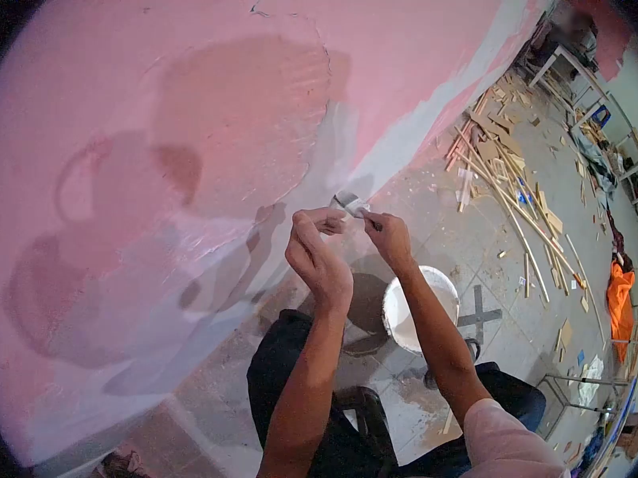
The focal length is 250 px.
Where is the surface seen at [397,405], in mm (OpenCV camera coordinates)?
(322, 699, 811)

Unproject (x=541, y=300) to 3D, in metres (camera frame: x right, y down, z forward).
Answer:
(1.265, 0.336, 0.924)

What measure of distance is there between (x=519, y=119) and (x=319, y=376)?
90.37 inches

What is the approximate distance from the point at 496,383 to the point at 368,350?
1.718 feet

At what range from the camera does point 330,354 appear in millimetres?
298

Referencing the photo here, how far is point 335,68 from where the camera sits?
224 mm

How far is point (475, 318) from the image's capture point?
3.063ft

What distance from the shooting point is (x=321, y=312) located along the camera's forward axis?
302 millimetres

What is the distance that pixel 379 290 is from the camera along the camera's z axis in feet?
3.123

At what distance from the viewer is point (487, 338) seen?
35.40 inches

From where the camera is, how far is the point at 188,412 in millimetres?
743

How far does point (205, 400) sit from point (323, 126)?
3.565 feet

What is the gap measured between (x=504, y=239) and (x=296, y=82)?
4.402ft

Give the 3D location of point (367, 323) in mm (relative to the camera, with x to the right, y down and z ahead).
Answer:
(190, 337, 921)

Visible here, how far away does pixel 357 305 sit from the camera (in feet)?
3.120

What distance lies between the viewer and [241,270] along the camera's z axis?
0.483m
